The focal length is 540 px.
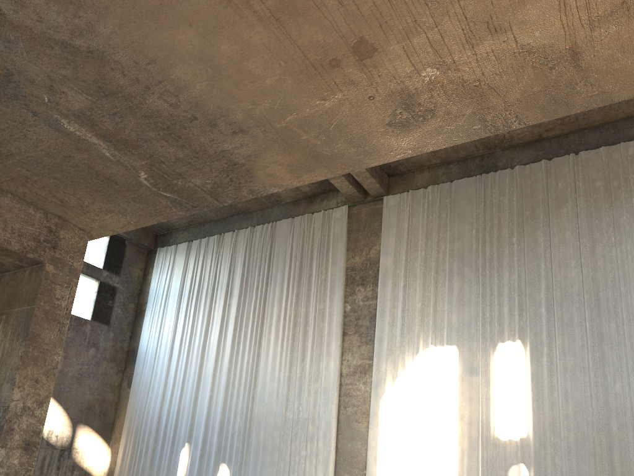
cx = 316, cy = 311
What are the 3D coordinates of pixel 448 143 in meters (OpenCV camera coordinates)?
(1.07, -1.37, 4.44)

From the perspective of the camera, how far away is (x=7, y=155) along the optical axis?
17.0 ft

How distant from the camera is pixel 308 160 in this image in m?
4.83

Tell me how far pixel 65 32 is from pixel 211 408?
12848mm

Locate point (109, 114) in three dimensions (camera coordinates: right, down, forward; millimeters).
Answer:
(-1695, -1613, 4454)

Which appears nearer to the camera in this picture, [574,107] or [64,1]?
[64,1]

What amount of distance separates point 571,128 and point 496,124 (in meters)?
9.69

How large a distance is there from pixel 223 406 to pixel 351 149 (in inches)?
462

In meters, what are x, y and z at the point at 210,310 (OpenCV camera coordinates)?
(-3.28, -0.03, 16.79)

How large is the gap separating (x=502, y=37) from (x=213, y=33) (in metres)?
1.84

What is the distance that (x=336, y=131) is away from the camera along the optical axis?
4.41 metres

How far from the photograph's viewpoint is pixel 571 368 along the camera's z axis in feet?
35.4

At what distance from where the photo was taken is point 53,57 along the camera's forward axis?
3.89 meters

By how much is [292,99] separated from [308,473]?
10574mm

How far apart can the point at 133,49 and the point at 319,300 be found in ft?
36.1

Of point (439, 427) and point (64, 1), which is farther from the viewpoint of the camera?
point (439, 427)

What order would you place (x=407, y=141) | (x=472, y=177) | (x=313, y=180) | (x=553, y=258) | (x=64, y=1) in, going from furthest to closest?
(x=472, y=177), (x=553, y=258), (x=313, y=180), (x=407, y=141), (x=64, y=1)

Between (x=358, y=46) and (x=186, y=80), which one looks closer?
(x=358, y=46)

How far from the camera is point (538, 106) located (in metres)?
3.95

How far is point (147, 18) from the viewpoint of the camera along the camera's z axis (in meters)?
3.49

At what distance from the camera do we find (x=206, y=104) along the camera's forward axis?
13.9ft

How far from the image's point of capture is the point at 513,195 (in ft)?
41.3

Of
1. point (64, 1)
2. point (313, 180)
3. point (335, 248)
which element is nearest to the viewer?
point (64, 1)
